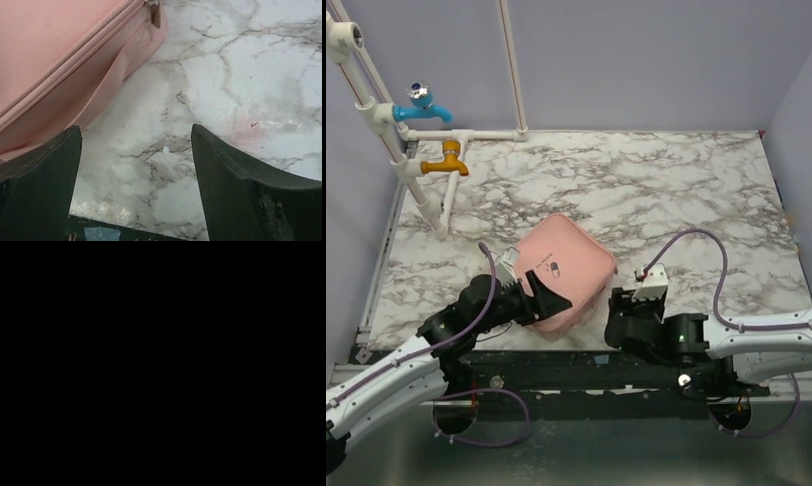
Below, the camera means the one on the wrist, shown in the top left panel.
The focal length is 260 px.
(1) From the fingertips, how far forward (along the gripper axis) is the kit seen at 20,38 (m)? Leave out the unit.
Solution: 0.07
(2) Is the kit seen at 20,38 right of the gripper or left of it?
Solution: left
